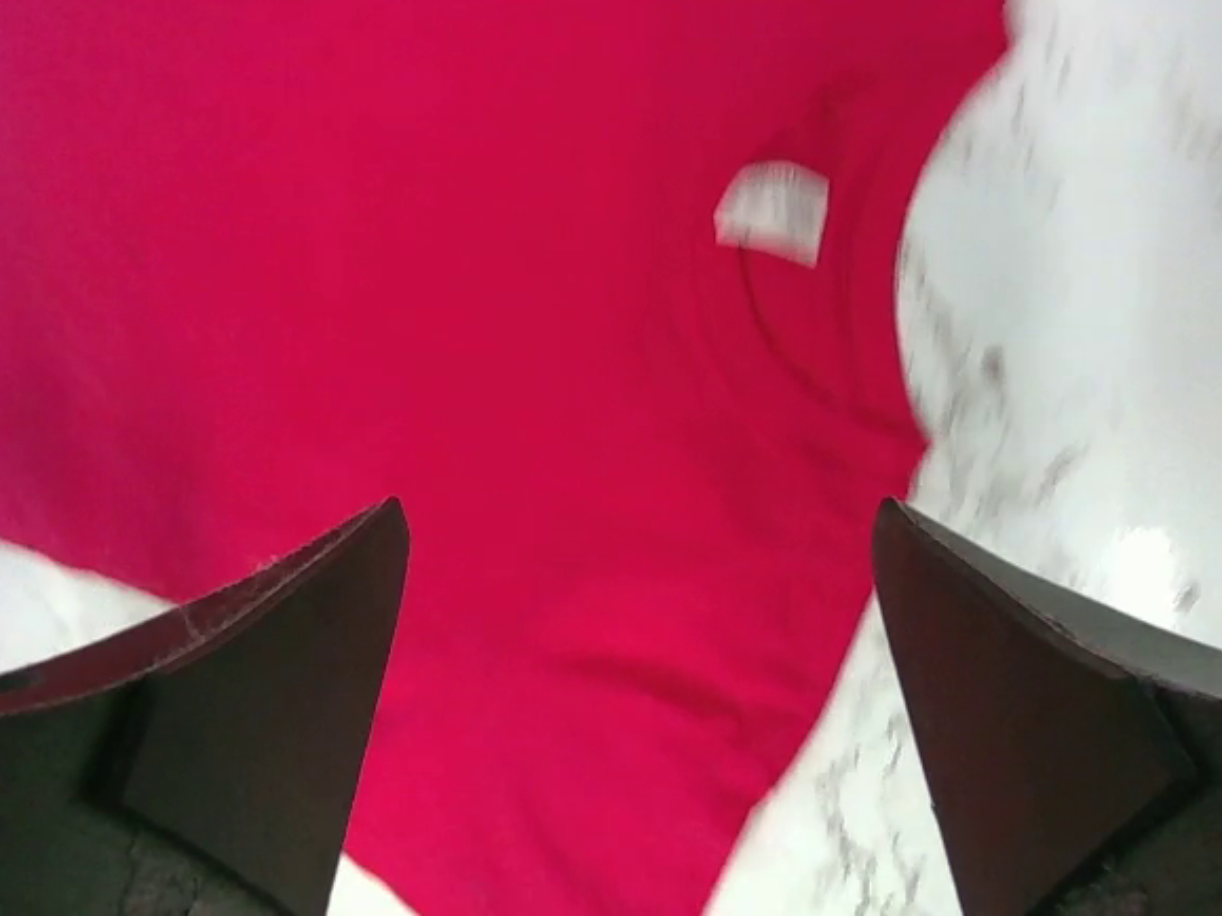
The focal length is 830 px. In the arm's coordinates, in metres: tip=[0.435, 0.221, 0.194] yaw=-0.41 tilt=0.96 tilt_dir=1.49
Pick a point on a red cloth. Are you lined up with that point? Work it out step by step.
Red cloth: pixel (349, 186)
Where the gripper would land if lowered vertically: (835, 478)
Error right in the image ≈ -0.231 m
Error up in the image ≈ 0.138 m
Image right, in the arm's axes = (cos(yaw), sin(yaw)) = (cos(-0.41), sin(-0.41)) = (0.917, -0.399)
Image up, in the arm's axes = (-sin(yaw), cos(yaw)) = (0.399, 0.917)
Move = error right × image right + error up × image up = -0.231 × (0.917, -0.399) + 0.138 × (0.399, 0.917) = (-0.157, 0.219) m
New position = tip + move = (0.435, 0.221) + (-0.157, 0.219) = (0.278, 0.440) m
Length of the move = √((-0.157)² + 0.219²) = 0.269 m
Lined up (within 0.02 m)? 0.269 ≥ 0.02, so no
